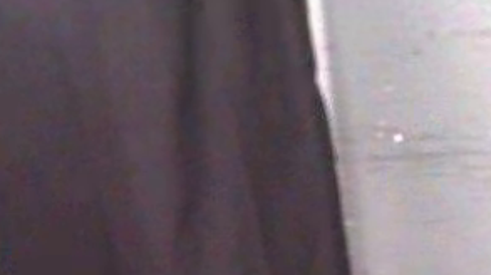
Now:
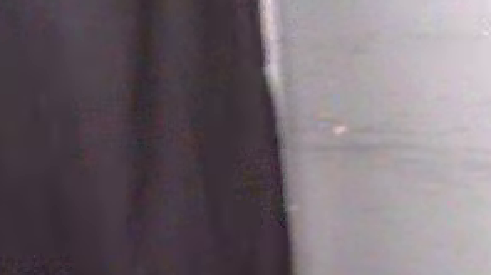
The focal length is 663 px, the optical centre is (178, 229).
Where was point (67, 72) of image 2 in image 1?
[110, 92]
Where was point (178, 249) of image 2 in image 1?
[230, 269]
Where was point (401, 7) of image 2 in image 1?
[460, 4]
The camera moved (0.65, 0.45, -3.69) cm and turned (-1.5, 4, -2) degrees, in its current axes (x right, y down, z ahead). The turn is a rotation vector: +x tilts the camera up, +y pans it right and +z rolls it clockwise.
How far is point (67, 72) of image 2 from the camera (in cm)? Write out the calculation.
Same point in image 1: (110, 92)
Lens distortion: small
Without the rotation = (110, 92) rotated by (1.5, -4, 2) degrees = (68, 69)
Parallax in y = 69 - 72 = -3 px, too small to triangulate
Estimated depth: about 85.2 cm
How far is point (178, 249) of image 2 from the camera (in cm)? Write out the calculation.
Same point in image 1: (230, 269)
Lens distortion: small
Without the rotation = (230, 269) rotated by (1.5, -4, 2) degrees = (182, 252)
Parallax in x = 182 - 178 = 4 px, too small to triangulate
Estimated depth: about 95.0 cm
